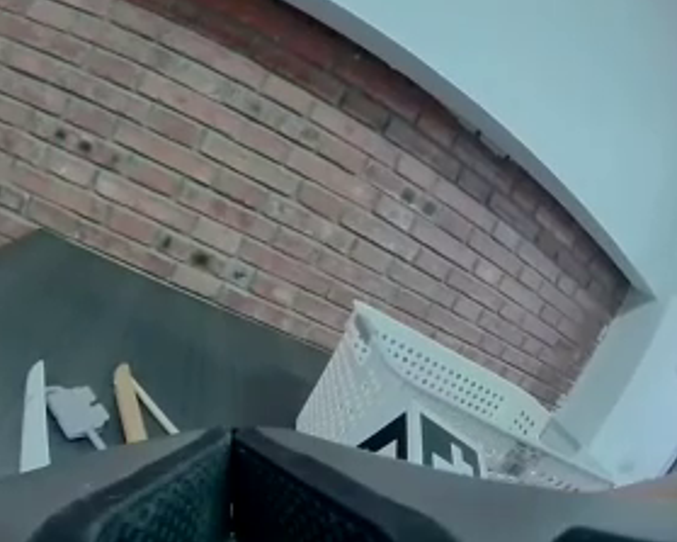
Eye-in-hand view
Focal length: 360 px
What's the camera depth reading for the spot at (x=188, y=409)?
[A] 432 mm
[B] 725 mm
A
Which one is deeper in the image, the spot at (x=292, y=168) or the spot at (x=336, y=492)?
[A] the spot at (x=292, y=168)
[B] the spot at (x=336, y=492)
A
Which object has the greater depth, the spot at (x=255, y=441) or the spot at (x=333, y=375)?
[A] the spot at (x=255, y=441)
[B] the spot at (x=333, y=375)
B
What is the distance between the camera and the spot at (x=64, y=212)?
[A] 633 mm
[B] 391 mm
A
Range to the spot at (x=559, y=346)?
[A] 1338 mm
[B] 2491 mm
A
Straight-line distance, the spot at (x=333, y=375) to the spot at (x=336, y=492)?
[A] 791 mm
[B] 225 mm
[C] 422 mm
C
